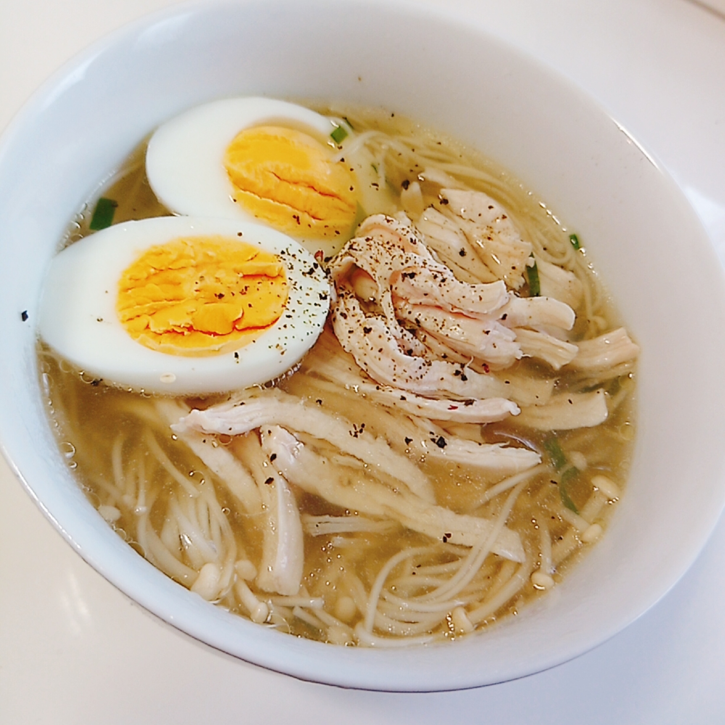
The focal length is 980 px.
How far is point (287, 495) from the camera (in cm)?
18.6
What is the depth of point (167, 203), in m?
0.206
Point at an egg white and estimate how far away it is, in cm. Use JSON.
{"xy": [151, 369], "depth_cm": 18.4}
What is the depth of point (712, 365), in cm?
18.2
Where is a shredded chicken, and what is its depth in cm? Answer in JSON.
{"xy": [379, 497], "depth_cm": 18.8}
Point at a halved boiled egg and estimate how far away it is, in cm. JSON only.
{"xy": [184, 304], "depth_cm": 18.9}
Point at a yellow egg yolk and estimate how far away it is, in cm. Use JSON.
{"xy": [201, 296], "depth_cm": 19.1}
